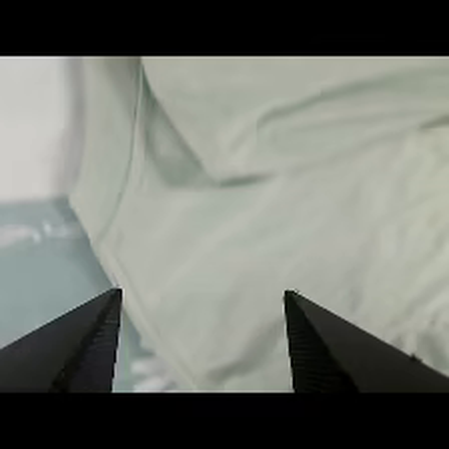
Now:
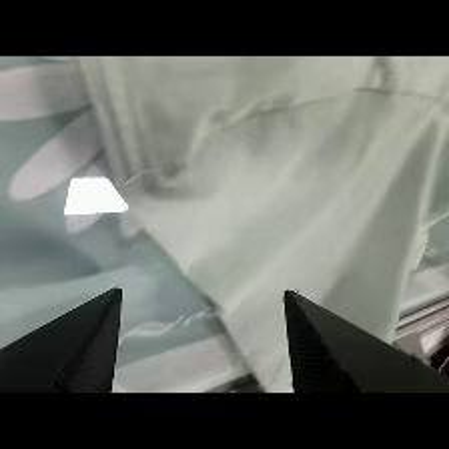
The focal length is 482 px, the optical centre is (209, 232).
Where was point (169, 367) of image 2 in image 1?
out of view
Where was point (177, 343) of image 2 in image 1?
out of view
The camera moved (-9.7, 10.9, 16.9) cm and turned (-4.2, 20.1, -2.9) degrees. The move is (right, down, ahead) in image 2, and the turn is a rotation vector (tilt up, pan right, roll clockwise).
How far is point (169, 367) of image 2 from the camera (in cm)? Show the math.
Match in image 1: out of view, so can't triangulate
Estimated depth ≈ 24.5 cm
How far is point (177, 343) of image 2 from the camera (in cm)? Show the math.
Match in image 1: out of view, so can't triangulate
Estimated depth ≈ 23.6 cm
